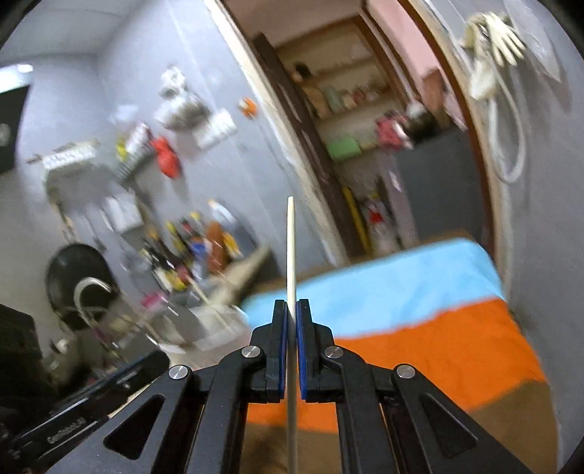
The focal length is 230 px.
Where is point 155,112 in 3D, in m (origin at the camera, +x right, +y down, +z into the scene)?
(-0.602, -0.562, 0.800)

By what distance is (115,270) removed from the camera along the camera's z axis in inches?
30.01

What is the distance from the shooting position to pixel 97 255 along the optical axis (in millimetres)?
664

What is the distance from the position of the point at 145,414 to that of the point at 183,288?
0.904 m

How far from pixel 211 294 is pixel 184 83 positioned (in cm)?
83.2

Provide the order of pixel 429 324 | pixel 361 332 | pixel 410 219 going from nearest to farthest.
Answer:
pixel 429 324 < pixel 361 332 < pixel 410 219

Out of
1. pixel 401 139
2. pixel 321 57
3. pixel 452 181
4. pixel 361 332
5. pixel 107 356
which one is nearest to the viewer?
pixel 361 332

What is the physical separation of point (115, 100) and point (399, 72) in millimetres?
1986

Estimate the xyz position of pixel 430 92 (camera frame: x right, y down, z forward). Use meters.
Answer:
(0.828, -0.871, 1.005)

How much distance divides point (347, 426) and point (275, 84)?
100.6cm

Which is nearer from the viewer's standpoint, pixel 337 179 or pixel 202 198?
pixel 202 198

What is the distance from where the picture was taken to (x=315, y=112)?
1.794 m

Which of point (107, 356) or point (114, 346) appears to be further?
point (114, 346)

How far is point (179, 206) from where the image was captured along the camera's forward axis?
95.2 centimetres

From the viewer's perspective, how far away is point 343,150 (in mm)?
1775

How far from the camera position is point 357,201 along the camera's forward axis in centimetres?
185.7

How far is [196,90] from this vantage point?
72.7 centimetres

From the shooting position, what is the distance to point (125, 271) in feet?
2.641

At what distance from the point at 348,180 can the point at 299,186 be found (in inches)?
49.70

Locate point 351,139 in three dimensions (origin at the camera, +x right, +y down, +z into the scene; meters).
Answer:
(0.479, -0.788, 1.725)

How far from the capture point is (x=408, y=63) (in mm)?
1180

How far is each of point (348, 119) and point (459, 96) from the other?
133.3cm

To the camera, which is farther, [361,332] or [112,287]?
[112,287]
